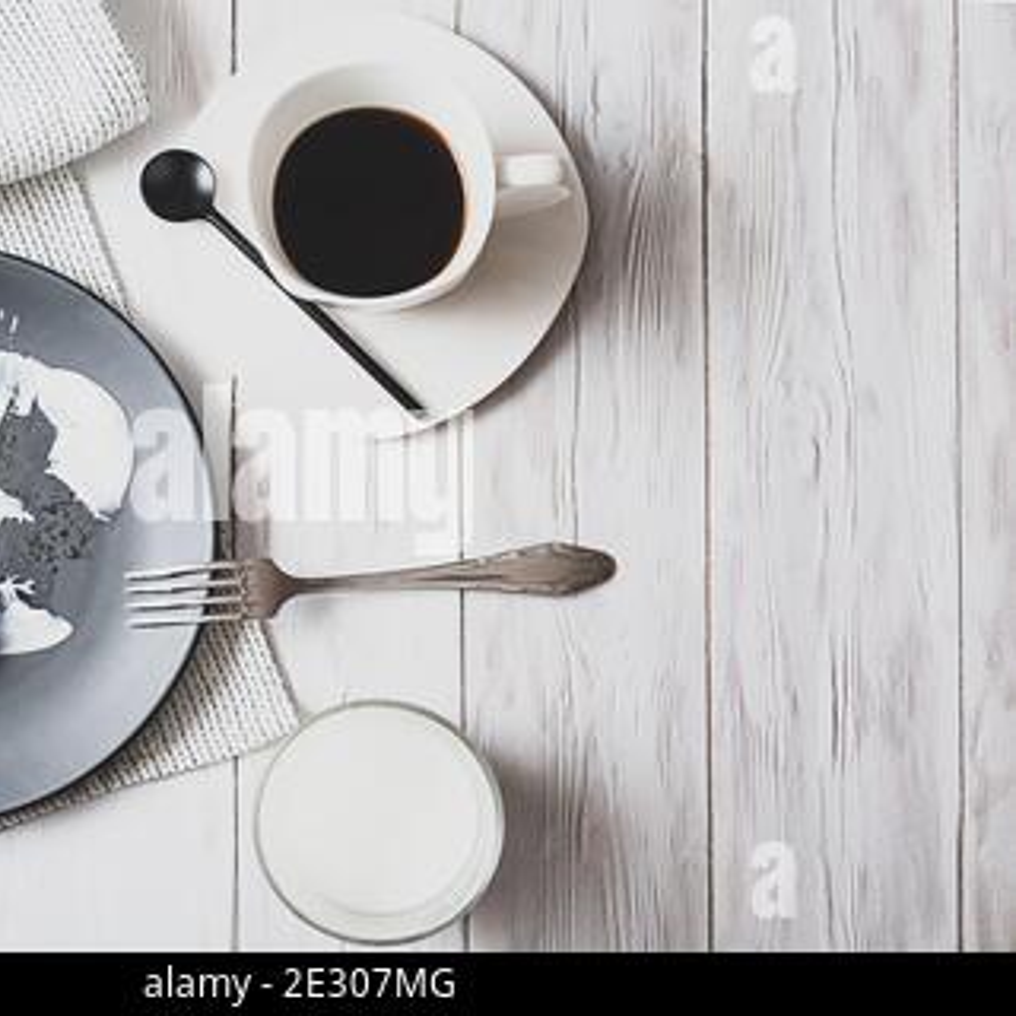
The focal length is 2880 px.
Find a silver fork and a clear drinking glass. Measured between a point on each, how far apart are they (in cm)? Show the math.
Silver fork: at (277, 588), depth ~ 104.6 cm
Clear drinking glass: at (379, 823), depth ~ 102.5 cm
Difference across the image ~ 9.1 cm
Depth difference = 104.6 - 102.5 = 2.1 cm
Straight-line distance = sqrt(difference across the image**2 + depth difference**2) = sqrt(9.1**2 + 2.1**2) = 9.3 cm
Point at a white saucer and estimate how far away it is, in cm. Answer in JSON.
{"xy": [496, 284], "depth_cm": 104.0}
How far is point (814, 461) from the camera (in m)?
1.06
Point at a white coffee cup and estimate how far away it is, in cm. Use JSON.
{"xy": [458, 134], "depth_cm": 101.3}
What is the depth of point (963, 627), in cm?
106.3
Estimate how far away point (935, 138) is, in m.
1.07
